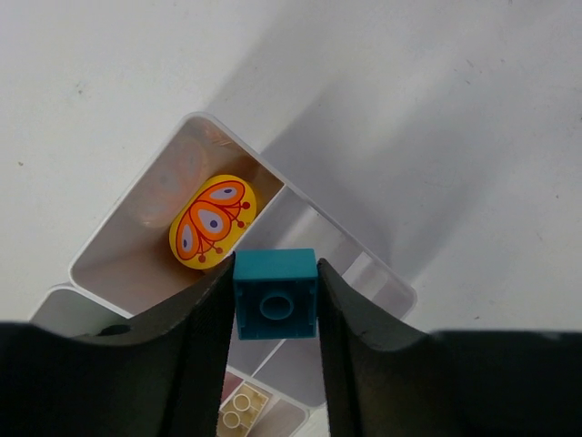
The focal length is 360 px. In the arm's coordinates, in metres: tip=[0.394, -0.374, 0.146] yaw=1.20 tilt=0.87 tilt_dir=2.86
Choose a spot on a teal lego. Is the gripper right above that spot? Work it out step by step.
Teal lego: pixel (275, 293)
Where the gripper would land: (275, 263)
Offset right in the picture ≈ 0.003 m
Offset up in the picture ≈ -0.008 m
Picture right, in the arm's axes = (cos(yaw), sin(yaw)) = (cos(1.20), sin(1.20)) = (0.362, 0.932)
Picture up, in the arm's axes = (-sin(yaw), cos(yaw)) = (-0.932, 0.362)
Move = offset right * picture right + offset up * picture up = 0.003 * (0.362, 0.932) + (-0.008) * (-0.932, 0.362) = (0.009, 0.000) m
Target = tip + move = (0.394, -0.374) + (0.009, 0.000) = (0.403, -0.374) m
Distance to move = sqrt(0.009^2 + 0.000^2) = 0.009 m
Lined up (within 0.02 m)? 0.009 < 0.02, so yes
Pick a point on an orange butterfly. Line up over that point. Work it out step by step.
Orange butterfly: pixel (213, 221)
Where the gripper would land: (275, 263)
Offset right in the picture ≈ -0.048 m
Offset up in the picture ≈ 0.016 m
Picture right, in the arm's axes = (cos(yaw), sin(yaw)) = (cos(1.20), sin(1.20)) = (0.362, 0.932)
Picture up, in the arm's axes = (-sin(yaw), cos(yaw)) = (-0.932, 0.362)
Move = offset right * picture right + offset up * picture up = -0.048 * (0.362, 0.932) + 0.016 * (-0.932, 0.362) = (-0.032, -0.039) m
Target = tip + move = (0.394, -0.374) + (-0.032, -0.039) = (0.362, -0.413) m
Distance to move = sqrt((-0.032)^2 + (-0.039)^2) = 0.050 m
Lined up to begin with (within 0.02 m)? 0.050 >= 0.02, so no
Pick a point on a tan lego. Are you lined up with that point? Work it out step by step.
Tan lego: pixel (240, 409)
Where the gripper would land: (275, 263)
Offset right in the picture ≈ -0.043 m
Offset up in the picture ≈ -0.127 m
Picture right, in the arm's axes = (cos(yaw), sin(yaw)) = (cos(1.20), sin(1.20)) = (0.362, 0.932)
Picture up, in the arm's axes = (-sin(yaw), cos(yaw)) = (-0.932, 0.362)
Move = offset right * picture right + offset up * picture up = -0.043 * (0.362, 0.932) + (-0.127) * (-0.932, 0.362) = (0.103, -0.086) m
Target = tip + move = (0.394, -0.374) + (0.103, -0.086) = (0.497, -0.460) m
Distance to move = sqrt(0.103^2 + (-0.086)^2) = 0.134 m
Lined up (within 0.02 m)? 0.134 >= 0.02, so no
